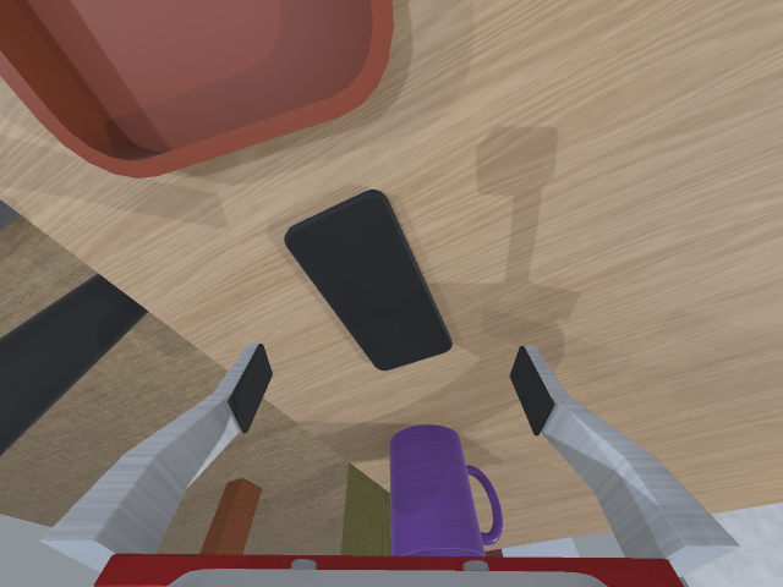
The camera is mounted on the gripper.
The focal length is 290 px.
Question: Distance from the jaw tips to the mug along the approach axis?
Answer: Approx. 2.8 centimetres.

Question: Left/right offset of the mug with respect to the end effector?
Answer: Right by 4.1 centimetres.

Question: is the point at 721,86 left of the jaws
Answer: Nope.

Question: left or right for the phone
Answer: Left.

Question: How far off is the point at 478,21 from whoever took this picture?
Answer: Approx. 12.9 centimetres.

